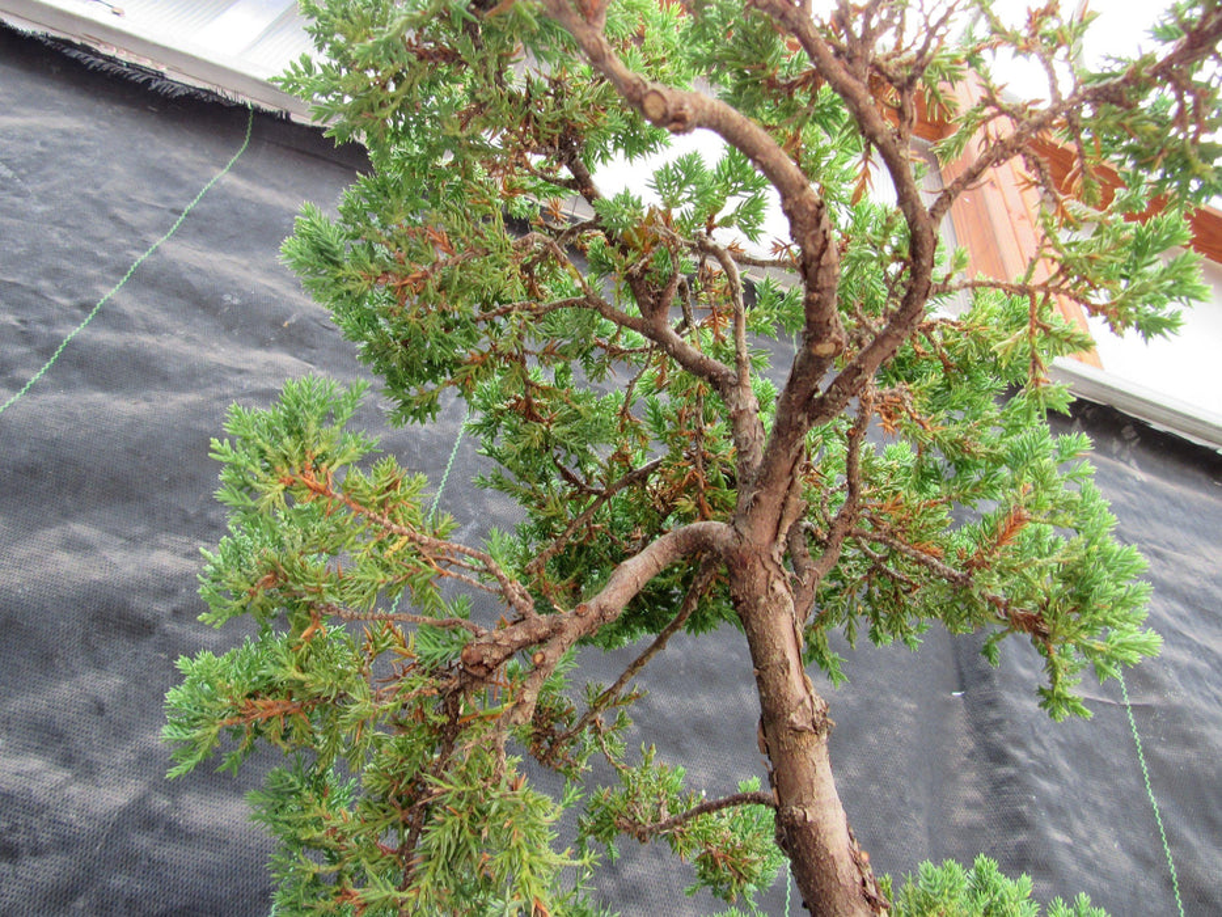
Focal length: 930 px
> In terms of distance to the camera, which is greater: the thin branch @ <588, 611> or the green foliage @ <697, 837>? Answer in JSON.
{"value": "green foliage"}
